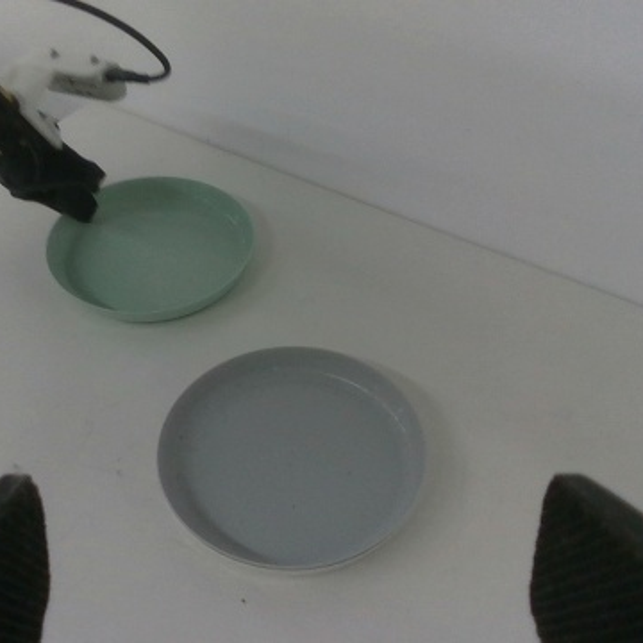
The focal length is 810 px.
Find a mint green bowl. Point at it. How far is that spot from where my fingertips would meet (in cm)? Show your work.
Where the fingertips would meet: at (293, 535), depth ≈ 11.9 cm
Mint green bowl: at (150, 261), depth ≈ 72.4 cm
Ahead = object depth - fingertip depth = 72.4 - 11.9 = 60.5 cm
Right of the fingertips ≈ -9.5 cm
Down from the fingertips ≈ -8.4 cm
Total distance = sqrt(ahead^2 + right^2 + down^2) = sqrt(60.5^2 + (-9.5)^2 + (-8.4)^2) = 61.8 cm
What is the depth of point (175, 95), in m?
0.861
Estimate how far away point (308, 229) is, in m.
0.750
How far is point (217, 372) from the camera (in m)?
0.609
